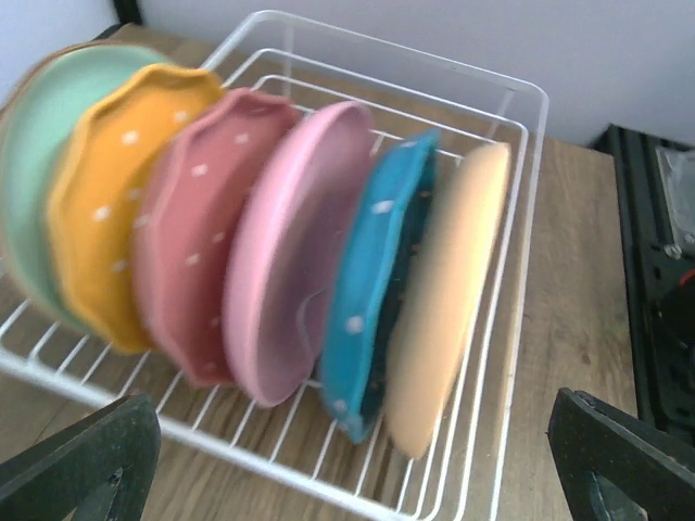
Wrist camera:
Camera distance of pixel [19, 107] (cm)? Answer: 21.8 centimetres
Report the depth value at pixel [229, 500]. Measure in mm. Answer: 292 millimetres
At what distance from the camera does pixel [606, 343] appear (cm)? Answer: 39.4 centimetres
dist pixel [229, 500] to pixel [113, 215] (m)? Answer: 0.205 metres
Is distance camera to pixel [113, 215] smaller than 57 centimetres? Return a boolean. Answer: true
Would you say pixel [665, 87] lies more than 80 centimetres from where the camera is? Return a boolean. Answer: false
